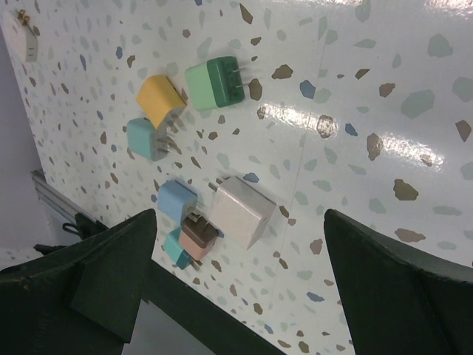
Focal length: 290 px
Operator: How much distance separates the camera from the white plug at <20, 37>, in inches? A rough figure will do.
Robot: 18 in
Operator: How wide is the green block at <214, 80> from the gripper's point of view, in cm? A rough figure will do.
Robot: 5 cm
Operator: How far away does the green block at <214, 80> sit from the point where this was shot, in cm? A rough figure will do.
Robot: 25 cm
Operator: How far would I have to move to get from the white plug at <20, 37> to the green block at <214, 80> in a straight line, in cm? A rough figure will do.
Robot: 40 cm
